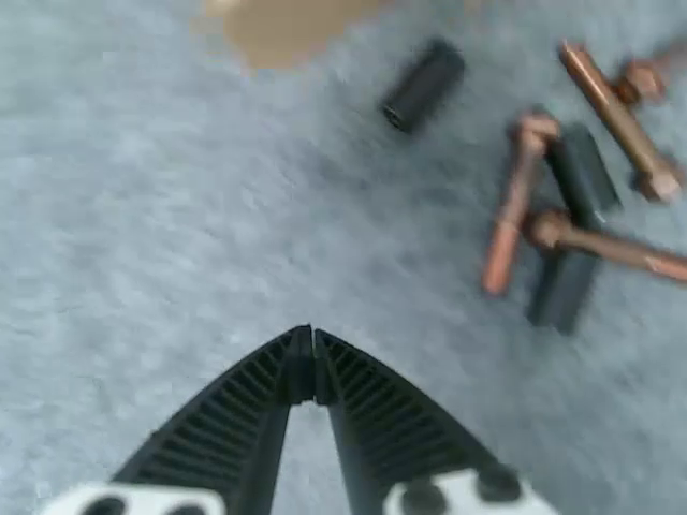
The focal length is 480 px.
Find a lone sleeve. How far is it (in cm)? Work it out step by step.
Location: (425, 85)
Edges: (404, 70), (441, 101)
Size in pixels = sqrt((441 - 404)^2 + (101 - 70)^2) = 48 px
Actual size ≈ 1.9 cm
Depth = focal length * actual size / size in pixels = 480 * 1.9 / 48 = 19.0 cm
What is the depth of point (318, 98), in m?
0.21
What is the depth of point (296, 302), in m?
0.21
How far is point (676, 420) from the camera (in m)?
0.20
